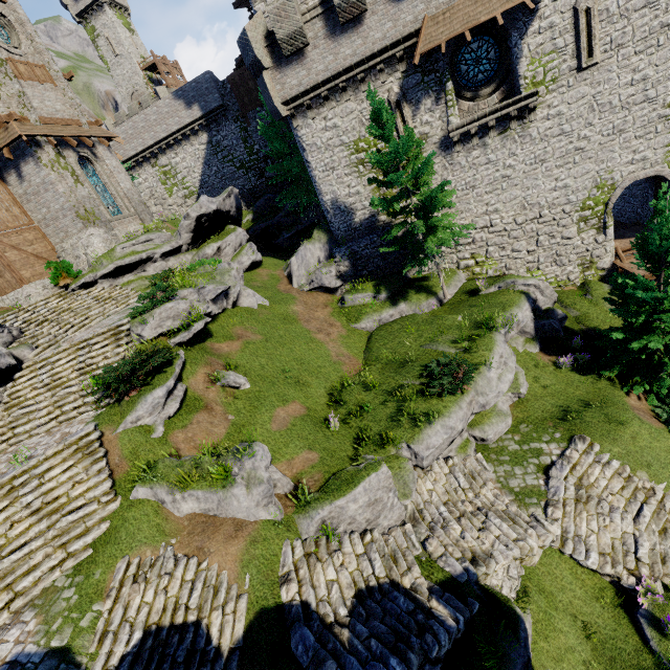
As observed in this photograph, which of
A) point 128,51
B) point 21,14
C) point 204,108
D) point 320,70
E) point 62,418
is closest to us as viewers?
point 62,418

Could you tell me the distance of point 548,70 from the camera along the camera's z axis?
15.9 meters

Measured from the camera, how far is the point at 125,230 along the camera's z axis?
22.1 m

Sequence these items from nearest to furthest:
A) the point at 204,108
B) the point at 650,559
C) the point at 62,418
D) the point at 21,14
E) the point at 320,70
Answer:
the point at 650,559 < the point at 62,418 < the point at 320,70 < the point at 21,14 < the point at 204,108

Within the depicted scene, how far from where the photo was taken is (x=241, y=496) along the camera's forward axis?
9.22 metres

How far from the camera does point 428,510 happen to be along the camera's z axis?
35.2 ft

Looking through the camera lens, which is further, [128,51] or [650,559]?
[128,51]

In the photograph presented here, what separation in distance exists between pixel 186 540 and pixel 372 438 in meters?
6.37

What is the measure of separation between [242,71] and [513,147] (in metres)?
24.1

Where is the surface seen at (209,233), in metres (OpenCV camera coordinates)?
(-9.23, -7.45, 24.70)

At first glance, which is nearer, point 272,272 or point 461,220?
point 461,220

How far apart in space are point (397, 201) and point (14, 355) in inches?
693

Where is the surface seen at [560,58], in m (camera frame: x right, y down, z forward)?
(10.49, -12.87, 15.57)

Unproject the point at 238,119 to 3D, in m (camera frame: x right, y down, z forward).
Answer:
(-8.82, -19.59, 30.50)

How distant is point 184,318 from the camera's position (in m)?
13.8

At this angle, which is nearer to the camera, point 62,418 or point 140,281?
point 62,418

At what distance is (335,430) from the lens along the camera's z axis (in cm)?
1277

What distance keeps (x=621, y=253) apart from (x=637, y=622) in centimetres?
1764

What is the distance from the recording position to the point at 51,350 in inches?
568

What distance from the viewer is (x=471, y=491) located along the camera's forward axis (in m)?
11.5

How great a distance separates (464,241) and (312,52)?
12.5m

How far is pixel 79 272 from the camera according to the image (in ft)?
61.9

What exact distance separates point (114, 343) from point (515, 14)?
2230cm
